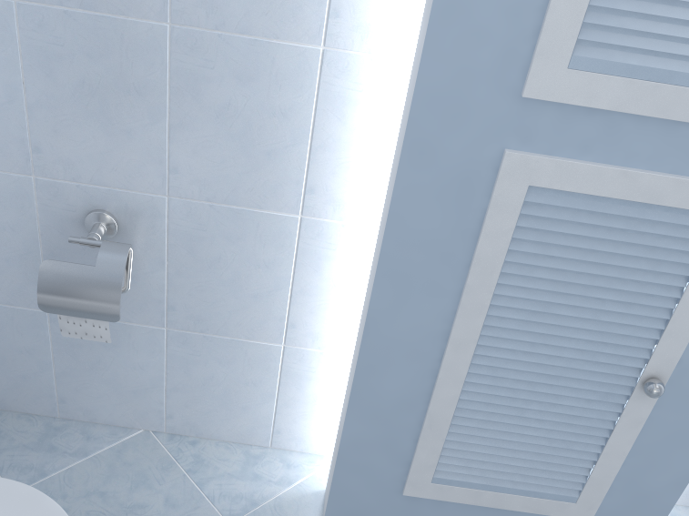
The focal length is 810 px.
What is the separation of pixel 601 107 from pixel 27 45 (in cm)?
93

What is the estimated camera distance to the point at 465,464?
1606 mm

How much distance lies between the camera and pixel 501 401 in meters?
1.50

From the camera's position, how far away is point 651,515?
66.0 inches

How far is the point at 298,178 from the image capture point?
4.85 ft

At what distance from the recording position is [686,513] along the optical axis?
1940 mm

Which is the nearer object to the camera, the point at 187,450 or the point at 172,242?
the point at 172,242

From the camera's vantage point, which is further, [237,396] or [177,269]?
[237,396]

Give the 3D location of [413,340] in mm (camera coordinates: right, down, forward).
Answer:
(123, 147, 1431)

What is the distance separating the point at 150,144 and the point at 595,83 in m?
0.77

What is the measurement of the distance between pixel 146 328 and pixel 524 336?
797 mm

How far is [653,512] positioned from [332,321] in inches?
30.5

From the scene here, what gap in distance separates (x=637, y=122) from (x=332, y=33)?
19.4 inches

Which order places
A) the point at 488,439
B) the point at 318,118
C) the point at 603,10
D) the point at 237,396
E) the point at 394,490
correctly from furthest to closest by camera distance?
the point at 237,396 > the point at 394,490 > the point at 488,439 > the point at 318,118 > the point at 603,10

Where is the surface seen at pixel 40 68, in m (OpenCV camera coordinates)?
(-0.52, -0.32, 1.38)

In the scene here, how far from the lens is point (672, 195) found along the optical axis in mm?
1223

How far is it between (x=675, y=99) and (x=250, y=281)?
856mm

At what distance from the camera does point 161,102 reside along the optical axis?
140cm

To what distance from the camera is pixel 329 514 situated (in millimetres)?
1735

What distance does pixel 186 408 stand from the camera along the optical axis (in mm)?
1851

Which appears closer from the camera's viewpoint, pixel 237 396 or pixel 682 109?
pixel 682 109

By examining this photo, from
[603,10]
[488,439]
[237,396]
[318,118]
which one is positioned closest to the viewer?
[603,10]

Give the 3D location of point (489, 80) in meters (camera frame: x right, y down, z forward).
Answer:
(0.20, -0.25, 1.14)
